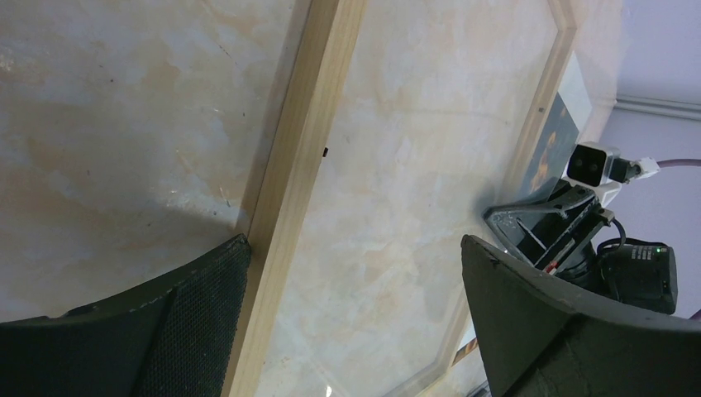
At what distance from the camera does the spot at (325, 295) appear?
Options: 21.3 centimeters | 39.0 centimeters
21.3 centimeters
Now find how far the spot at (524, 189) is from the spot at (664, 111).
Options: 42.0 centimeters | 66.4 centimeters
66.4 centimeters
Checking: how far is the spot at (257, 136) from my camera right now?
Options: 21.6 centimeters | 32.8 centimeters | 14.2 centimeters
14.2 centimeters
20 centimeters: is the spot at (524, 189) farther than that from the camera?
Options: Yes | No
Yes
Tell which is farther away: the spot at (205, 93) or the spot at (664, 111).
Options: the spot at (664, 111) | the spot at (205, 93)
the spot at (664, 111)
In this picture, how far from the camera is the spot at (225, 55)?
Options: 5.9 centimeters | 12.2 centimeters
12.2 centimeters
